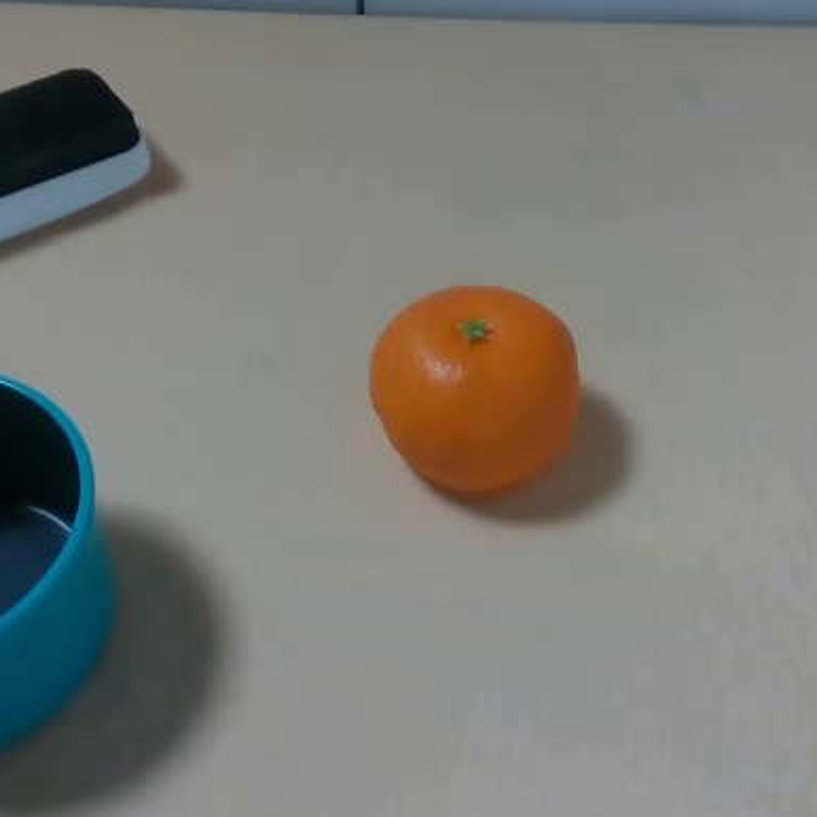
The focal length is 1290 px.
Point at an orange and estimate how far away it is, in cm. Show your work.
Position in the image: (477, 388)
Endpoints: (474, 286), (474, 498)
Span in the image = 498 - 286 = 212 px
Actual span ≈ 7.6 cm
Depth = focal length × actual span / span in the image = 1290 × 7.6 / 212 = 46.2 cm
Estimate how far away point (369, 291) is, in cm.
53.9
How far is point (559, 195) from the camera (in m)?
0.582
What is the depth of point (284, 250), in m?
0.556
